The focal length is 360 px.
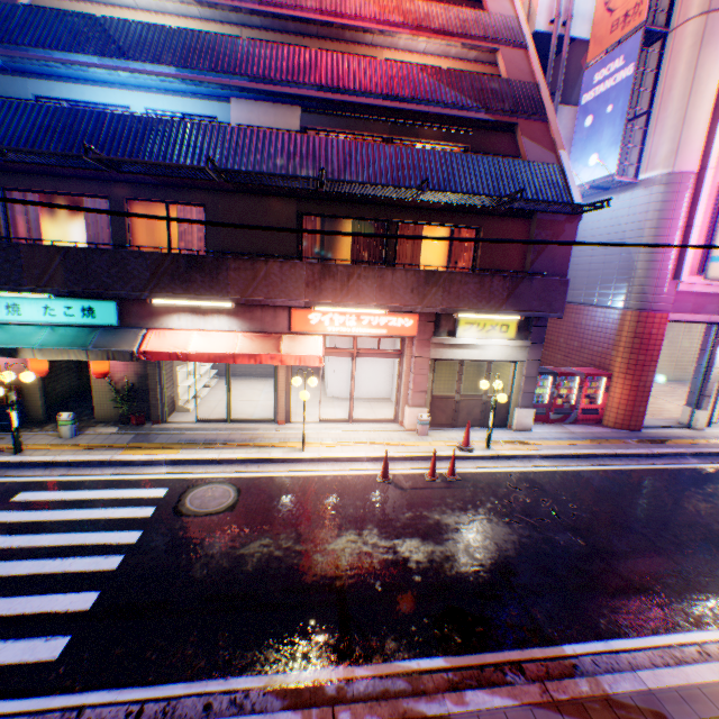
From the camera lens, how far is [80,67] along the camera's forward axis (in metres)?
9.89

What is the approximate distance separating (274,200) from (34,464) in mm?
9561

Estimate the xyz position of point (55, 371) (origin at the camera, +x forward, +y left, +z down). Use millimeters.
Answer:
(13023, 11009, 427)

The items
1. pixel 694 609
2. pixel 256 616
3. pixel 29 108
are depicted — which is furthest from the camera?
pixel 29 108

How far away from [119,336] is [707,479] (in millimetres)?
17893

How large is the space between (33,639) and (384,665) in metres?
4.97

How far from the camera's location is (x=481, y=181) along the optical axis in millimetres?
10484

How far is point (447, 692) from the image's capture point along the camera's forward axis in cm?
454

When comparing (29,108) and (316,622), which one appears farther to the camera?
(29,108)

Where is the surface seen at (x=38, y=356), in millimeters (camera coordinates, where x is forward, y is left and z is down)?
(9781, 8727, -76)

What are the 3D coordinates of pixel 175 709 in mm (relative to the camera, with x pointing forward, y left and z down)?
(4363, 2229, 4247)

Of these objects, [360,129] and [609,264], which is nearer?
[360,129]

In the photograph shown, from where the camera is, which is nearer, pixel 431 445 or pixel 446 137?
pixel 431 445

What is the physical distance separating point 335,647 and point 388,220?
34.7 feet

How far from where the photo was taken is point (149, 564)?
21.3 ft

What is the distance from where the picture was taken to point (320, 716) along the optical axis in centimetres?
421

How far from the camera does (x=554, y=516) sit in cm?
856

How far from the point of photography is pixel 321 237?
11641mm

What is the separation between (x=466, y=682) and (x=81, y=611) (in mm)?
5785

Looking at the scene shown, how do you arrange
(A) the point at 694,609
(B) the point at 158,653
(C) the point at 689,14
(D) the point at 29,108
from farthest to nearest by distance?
(C) the point at 689,14 > (D) the point at 29,108 > (A) the point at 694,609 > (B) the point at 158,653

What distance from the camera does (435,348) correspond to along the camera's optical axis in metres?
11.9

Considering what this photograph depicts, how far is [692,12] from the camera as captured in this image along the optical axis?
11156 millimetres

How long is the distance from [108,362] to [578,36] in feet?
71.8
